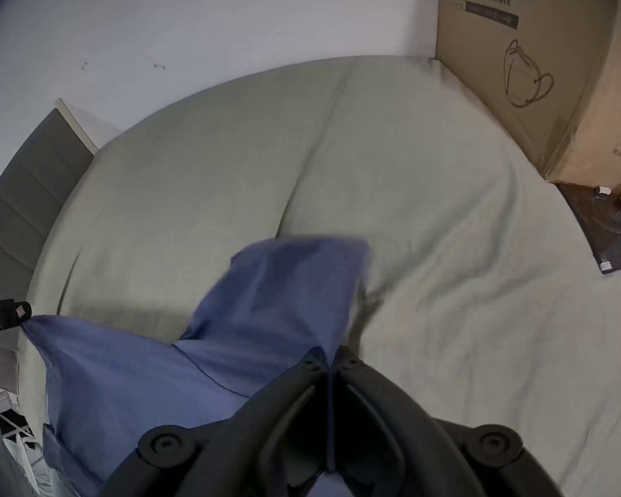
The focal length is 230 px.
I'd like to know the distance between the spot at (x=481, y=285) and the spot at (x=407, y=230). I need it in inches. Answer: 4 in
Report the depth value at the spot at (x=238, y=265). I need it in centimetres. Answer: 23 cm
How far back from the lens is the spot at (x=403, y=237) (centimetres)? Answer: 23 cm
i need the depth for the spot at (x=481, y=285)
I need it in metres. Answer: 0.18 m
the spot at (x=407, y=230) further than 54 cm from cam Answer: Nope
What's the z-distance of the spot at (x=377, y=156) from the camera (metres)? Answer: 0.29 m
